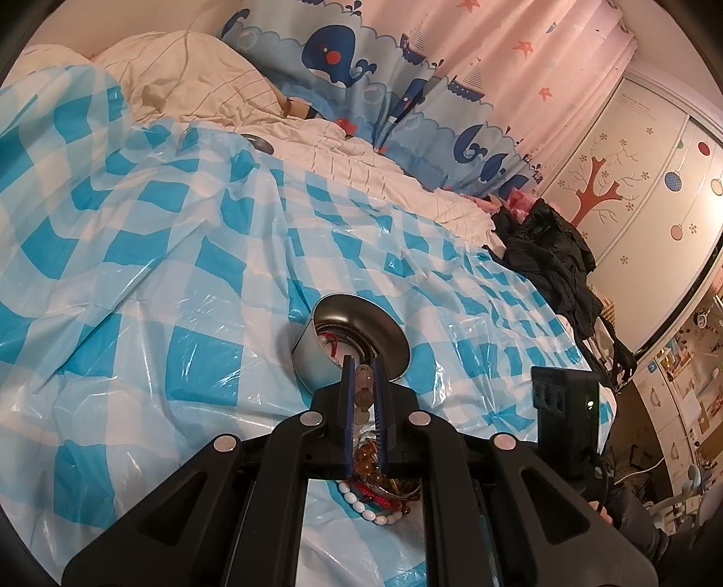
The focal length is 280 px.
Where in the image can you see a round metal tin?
column 316, row 356

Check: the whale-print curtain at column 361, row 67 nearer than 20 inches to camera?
no

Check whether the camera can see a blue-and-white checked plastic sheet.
yes

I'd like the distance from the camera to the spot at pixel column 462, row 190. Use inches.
45.7 inches

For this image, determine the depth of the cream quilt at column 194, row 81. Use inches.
18.6 inches

